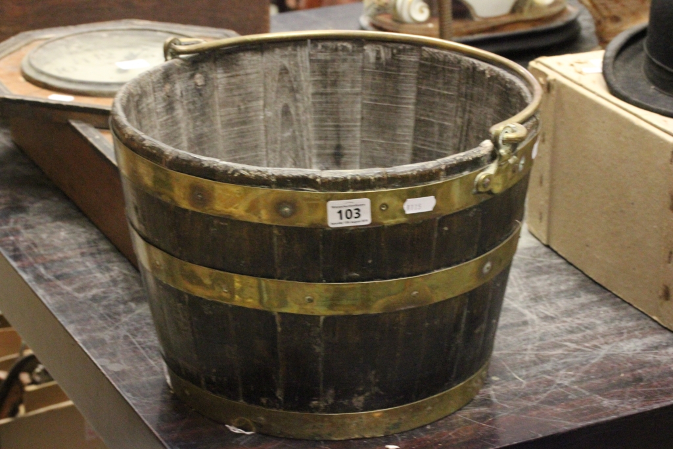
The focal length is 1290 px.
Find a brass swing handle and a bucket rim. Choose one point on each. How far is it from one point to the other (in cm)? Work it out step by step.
Brass swing handle: at (497, 132), depth: about 104.7 cm
Bucket rim: at (325, 175), depth: about 100.6 cm
Gap in the image plane: about 14.4 cm
Depth gap = 104.7 - 100.6 = 4.1 cm
Total distance = sqrt(gap in the image plane^2 + depth gap^2) = sqrt(14.4^2 + 4.1^2) = 15.0 cm
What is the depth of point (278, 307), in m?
1.070
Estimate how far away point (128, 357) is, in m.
1.283
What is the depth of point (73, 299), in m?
1.384
